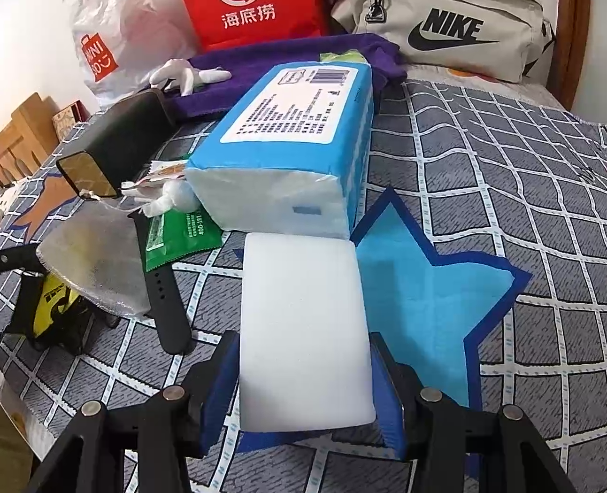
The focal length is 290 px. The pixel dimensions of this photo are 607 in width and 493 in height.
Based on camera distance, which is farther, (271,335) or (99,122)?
(99,122)

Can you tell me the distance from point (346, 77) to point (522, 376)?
216 mm

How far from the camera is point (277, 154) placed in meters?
0.14

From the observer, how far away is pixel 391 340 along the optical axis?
12.5 cm

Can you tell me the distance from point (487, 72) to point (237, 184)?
1.429 ft

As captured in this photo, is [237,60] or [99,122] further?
[237,60]

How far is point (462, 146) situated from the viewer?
19.1 centimetres

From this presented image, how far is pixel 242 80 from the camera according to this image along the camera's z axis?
0.36 metres

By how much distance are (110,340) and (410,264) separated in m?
0.19

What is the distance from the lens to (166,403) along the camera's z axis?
0.214 ft

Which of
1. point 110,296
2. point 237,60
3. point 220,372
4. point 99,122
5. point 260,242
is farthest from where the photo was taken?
point 237,60

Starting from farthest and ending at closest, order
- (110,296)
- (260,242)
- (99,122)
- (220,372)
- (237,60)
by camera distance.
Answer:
(237,60)
(99,122)
(110,296)
(260,242)
(220,372)

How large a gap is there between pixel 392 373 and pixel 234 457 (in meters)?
0.08

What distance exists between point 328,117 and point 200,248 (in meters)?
0.11

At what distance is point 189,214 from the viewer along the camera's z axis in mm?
188

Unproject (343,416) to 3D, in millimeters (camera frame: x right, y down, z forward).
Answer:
(14, 59, 88)

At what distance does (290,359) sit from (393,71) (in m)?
0.29

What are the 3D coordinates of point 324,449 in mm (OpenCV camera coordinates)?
(9, 86, 100)

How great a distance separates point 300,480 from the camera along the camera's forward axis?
0.09 meters

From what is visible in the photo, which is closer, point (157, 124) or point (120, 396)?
point (120, 396)

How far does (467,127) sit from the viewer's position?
0.710ft

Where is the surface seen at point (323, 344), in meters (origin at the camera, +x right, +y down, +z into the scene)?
(0.007, 0.035, 0.100)

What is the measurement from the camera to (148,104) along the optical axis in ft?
0.82
